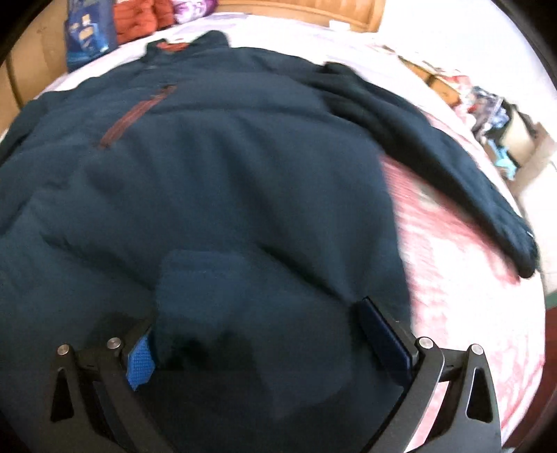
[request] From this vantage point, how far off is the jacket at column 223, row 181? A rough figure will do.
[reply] 13 cm.
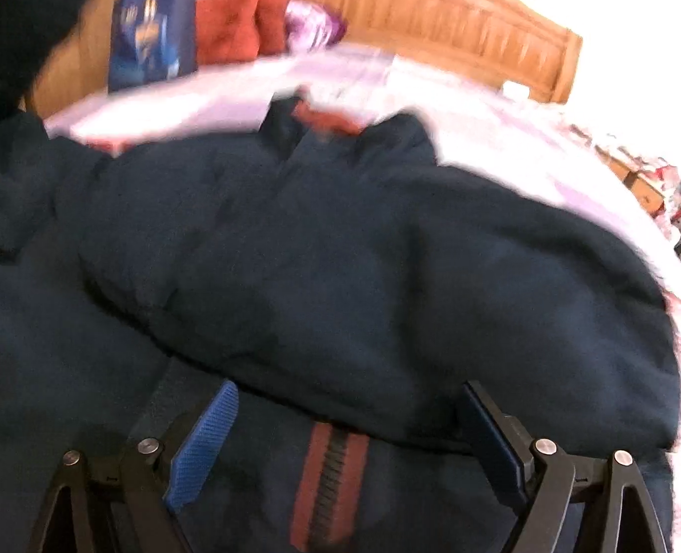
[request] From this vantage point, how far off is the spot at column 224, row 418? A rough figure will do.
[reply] 9 cm.
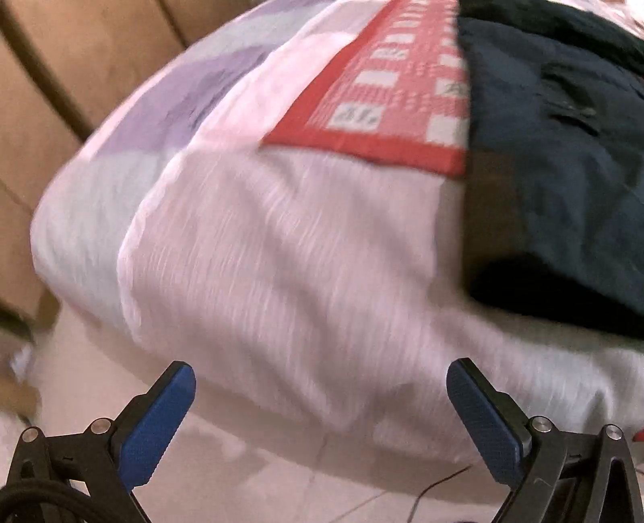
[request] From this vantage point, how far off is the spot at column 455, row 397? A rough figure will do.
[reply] 8 cm.
